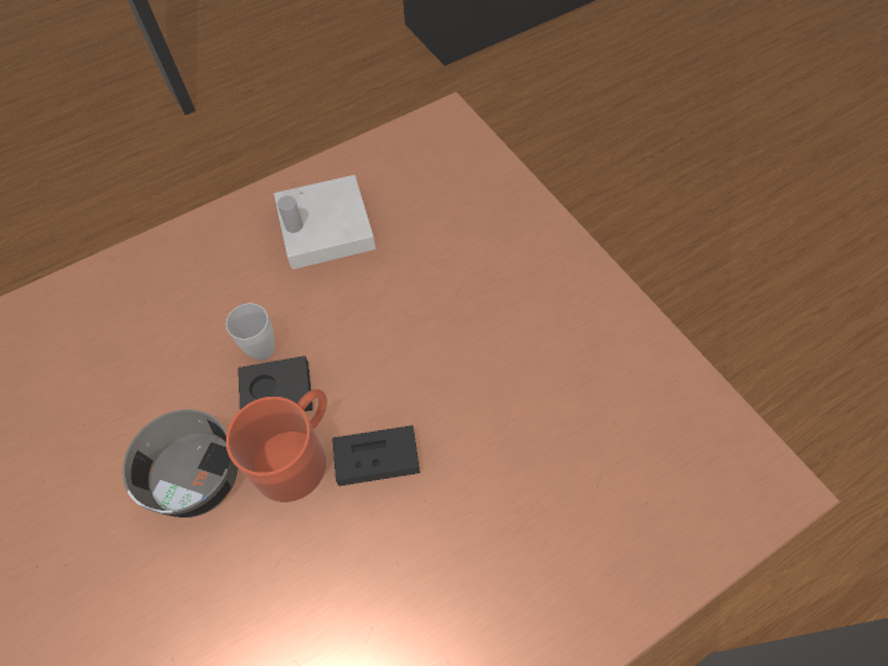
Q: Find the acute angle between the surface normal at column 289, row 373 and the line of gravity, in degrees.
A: 0 degrees
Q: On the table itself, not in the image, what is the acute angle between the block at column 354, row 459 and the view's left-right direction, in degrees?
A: 9 degrees
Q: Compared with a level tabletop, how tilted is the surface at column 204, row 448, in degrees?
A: 0 degrees
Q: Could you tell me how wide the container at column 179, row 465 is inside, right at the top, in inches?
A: 4.4 in
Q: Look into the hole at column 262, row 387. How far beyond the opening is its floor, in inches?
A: 0.4 in
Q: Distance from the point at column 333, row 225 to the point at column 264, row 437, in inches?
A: 12.0 in
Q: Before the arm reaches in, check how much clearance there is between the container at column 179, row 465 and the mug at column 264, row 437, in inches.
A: 0.3 in
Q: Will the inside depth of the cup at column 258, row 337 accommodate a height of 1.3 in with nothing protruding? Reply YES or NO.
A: YES
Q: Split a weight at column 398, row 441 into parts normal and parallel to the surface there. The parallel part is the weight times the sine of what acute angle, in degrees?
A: 0 degrees
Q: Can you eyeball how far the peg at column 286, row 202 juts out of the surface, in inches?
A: 1.8 in
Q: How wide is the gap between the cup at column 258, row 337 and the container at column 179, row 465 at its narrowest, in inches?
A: 3.5 in
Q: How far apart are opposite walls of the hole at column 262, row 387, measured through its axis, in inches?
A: 1.3 in
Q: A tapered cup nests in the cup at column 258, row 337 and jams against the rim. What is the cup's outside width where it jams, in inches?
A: 1.9 in
